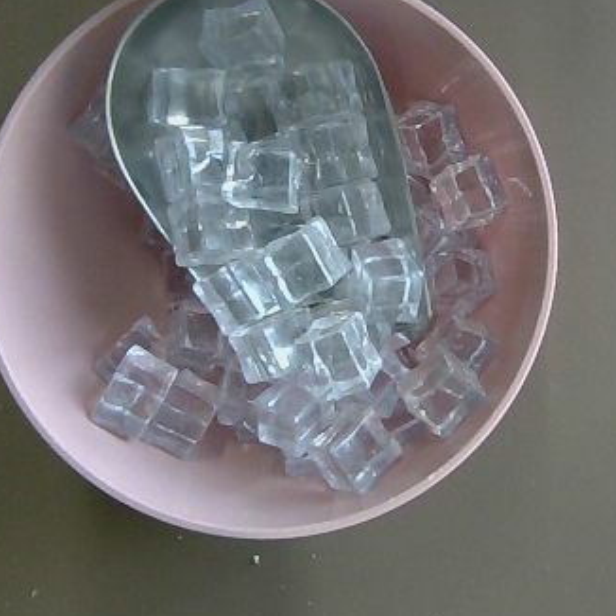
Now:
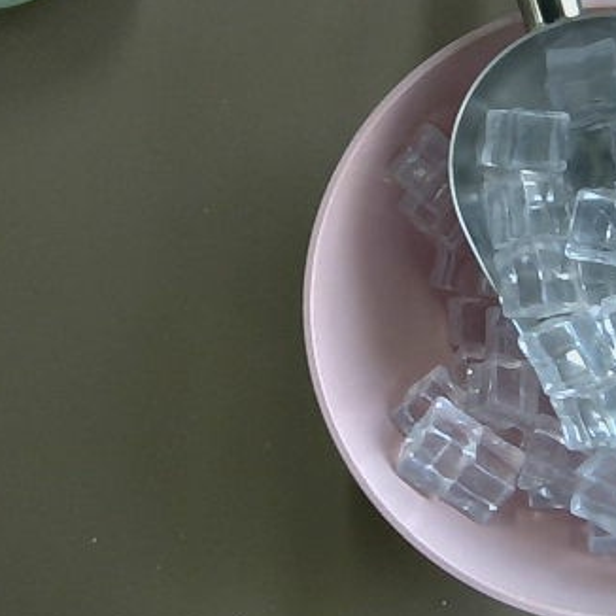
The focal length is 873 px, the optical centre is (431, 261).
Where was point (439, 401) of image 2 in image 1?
[132, 350]
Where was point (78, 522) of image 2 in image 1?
out of view
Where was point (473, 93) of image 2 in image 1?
[122, 54]
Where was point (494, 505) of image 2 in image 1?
[196, 441]
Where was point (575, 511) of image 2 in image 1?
[263, 439]
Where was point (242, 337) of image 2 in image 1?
out of view
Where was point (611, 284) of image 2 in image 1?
[274, 228]
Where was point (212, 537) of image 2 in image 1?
out of view
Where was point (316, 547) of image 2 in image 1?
[55, 498]
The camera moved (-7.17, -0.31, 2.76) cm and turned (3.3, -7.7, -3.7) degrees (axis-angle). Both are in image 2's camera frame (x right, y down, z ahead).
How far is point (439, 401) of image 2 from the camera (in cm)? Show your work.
In image 1: (132, 350)
Lens distortion: small
Without the rotation = (132, 350) rotated by (-3.3, 7.7, 3.7) degrees = (250, 382)
Shift in x = 250 - 439 = -189 px
Pixels from centre = 250 - 431 = -181 px
Depth = (focal length × move right - pixels from centre × move ahead) / shift = (873 × (-7.17) - (-181) × 2.76) / (-189) = (-6259.41 - (-499.56)) / (-189) = -5759.85 / (-189) = 30.5 cm
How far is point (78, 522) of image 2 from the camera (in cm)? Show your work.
In image 1: out of view, so can't triangulate
Estimated depth ≈ 38.5 cm
